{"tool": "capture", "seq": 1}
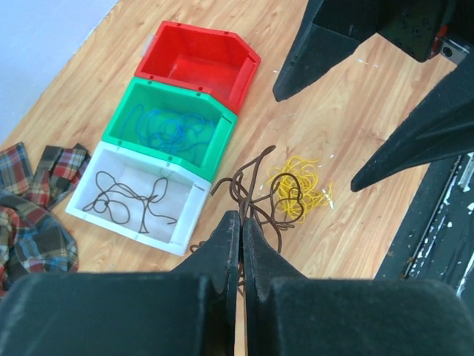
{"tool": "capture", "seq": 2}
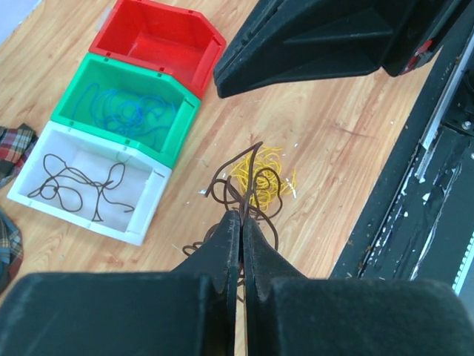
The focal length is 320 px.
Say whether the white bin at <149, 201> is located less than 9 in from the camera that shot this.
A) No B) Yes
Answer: A
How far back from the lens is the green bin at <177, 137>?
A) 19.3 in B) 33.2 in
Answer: A
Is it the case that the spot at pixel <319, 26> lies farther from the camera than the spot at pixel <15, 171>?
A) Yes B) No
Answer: B
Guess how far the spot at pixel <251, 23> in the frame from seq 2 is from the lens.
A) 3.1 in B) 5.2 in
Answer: B
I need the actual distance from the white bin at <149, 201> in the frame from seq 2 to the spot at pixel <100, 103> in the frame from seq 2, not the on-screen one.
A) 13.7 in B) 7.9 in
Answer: B
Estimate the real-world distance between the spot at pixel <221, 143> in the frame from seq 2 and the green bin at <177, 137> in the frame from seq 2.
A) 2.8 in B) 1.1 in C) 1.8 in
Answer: A
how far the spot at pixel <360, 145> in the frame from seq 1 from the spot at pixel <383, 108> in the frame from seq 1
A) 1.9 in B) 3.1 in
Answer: B
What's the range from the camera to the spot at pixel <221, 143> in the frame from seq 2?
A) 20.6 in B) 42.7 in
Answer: A
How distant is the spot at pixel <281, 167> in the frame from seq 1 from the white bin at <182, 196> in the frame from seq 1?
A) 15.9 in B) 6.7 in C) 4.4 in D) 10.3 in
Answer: B
